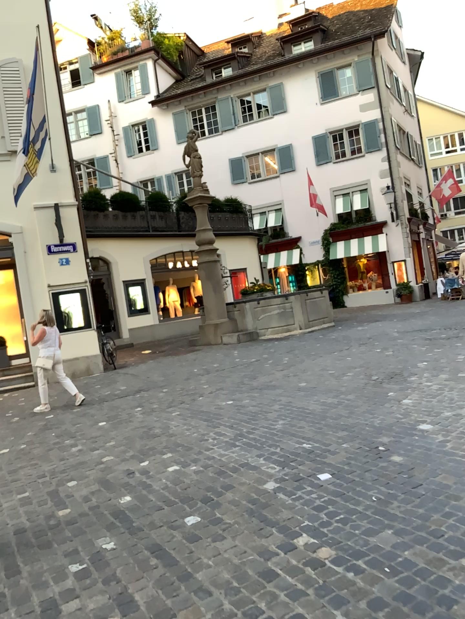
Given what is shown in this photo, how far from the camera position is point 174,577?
2.52 meters

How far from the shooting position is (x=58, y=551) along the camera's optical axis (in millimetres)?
2949

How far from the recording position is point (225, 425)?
4.94 metres

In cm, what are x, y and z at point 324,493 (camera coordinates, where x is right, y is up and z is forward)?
(58, -119, 321)

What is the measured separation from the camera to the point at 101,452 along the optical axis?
472 cm

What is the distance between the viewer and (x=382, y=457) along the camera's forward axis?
12.0ft

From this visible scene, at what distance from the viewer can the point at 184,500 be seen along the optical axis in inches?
134

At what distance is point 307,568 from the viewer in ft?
8.04

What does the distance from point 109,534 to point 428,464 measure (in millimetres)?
2100

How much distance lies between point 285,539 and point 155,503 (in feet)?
3.46

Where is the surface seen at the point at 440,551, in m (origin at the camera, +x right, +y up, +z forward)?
(0.99, -1.17, 2.43)

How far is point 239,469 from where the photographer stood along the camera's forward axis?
3.81m

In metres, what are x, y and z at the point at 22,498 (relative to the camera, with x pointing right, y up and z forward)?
(-1.57, -1.46, 3.85)

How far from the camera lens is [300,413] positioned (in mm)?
4973
